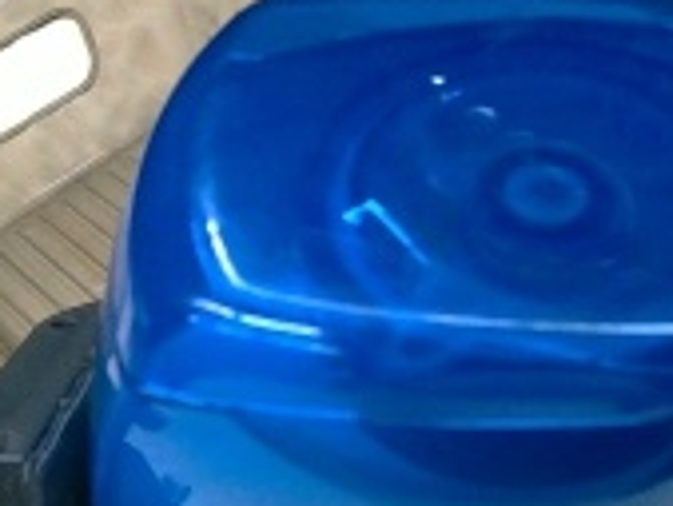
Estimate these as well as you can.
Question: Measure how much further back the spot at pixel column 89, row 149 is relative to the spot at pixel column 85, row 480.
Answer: 0.248 m

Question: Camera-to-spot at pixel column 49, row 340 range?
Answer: 0.087 m

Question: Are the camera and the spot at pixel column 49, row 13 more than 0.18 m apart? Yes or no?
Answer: Yes

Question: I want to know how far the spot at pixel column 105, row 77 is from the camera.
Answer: 0.319 m

